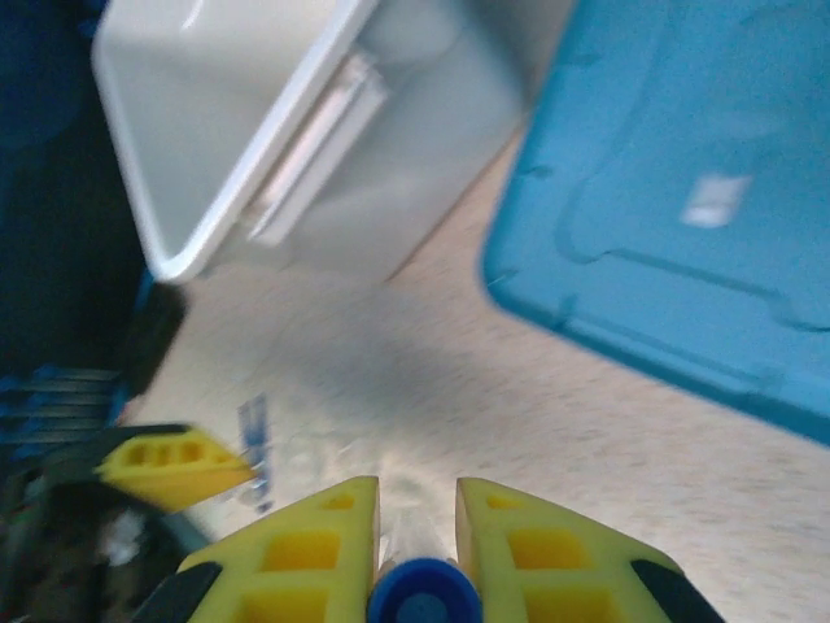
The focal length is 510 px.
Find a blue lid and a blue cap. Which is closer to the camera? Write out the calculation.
Blue lid: pixel (662, 232), depth ≈ 27.9 cm
Blue cap: pixel (424, 589), depth ≈ 6.1 cm
Compare the depths: 6.1 < 27.9
Closer to the camera: blue cap
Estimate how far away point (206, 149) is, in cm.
41.0
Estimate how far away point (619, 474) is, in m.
0.279
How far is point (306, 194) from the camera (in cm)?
24.8
